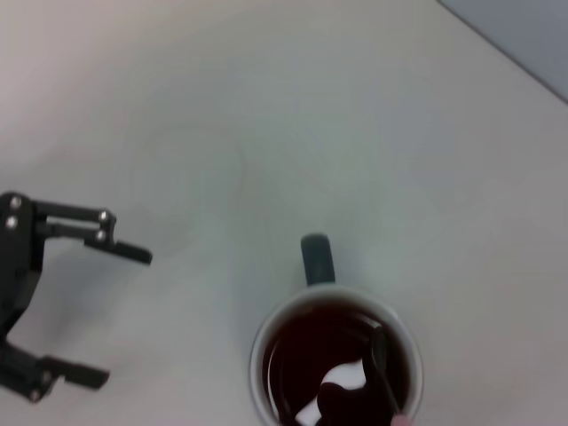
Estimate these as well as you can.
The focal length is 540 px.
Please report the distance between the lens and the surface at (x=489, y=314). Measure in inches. That's 13.3 in.
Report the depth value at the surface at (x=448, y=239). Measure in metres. I'd estimate 0.354 m.
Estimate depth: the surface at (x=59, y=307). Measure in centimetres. Close to 35.5 cm.
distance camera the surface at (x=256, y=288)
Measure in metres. Its depth is about 0.351 m.
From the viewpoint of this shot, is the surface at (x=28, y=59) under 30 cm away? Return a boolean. False
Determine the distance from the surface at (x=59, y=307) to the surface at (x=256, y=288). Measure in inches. Roughly 5.1 in in a straight line.
